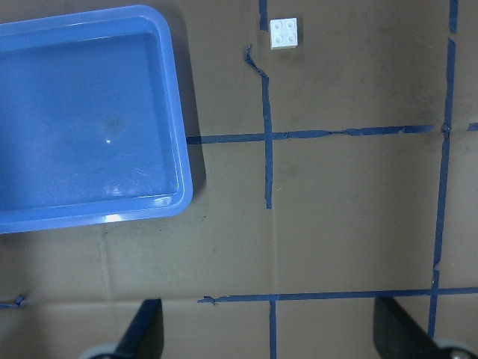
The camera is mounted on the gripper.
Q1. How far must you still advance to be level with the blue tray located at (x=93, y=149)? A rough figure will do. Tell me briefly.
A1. Around 329mm to go.

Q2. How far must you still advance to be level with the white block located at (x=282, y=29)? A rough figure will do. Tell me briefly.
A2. Around 290mm to go.

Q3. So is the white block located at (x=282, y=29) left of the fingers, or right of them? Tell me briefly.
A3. Right for the white block located at (x=282, y=29).

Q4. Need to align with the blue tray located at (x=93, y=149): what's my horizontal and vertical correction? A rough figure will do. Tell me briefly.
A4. Go 216mm left and 63mm up.

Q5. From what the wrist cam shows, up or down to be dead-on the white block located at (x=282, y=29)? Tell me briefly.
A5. In the picture, up.

